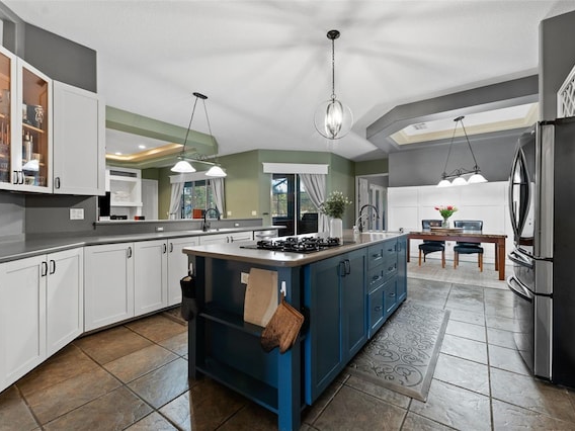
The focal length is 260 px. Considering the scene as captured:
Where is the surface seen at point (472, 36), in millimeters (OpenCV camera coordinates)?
(1780, -1713, 2431)

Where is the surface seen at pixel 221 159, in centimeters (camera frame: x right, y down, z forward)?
(-177, -152, 728)

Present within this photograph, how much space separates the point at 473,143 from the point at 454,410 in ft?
20.2

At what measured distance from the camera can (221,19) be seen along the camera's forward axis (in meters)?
2.30

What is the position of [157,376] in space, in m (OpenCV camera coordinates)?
(-0.91, 1.14, 1.92)

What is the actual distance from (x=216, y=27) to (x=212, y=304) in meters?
2.36

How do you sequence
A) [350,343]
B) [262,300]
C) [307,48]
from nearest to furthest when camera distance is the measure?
1. [262,300]
2. [350,343]
3. [307,48]

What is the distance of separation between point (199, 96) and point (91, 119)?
1497 mm

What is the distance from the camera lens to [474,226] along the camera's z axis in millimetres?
5256

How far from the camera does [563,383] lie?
5.31ft

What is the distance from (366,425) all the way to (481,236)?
13.9 ft

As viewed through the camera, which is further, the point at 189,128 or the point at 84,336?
the point at 189,128

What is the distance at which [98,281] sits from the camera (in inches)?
100

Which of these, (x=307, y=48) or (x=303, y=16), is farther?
(x=307, y=48)

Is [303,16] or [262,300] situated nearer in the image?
[262,300]

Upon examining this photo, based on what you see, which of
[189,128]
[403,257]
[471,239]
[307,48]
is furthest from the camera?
[189,128]

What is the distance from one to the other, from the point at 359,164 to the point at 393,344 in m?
6.53

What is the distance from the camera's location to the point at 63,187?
2.55 meters

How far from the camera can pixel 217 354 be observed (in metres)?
1.91

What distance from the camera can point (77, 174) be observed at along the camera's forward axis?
2650 mm

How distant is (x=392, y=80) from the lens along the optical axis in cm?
329

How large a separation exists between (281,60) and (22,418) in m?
3.44

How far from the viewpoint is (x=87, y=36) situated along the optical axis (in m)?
2.59
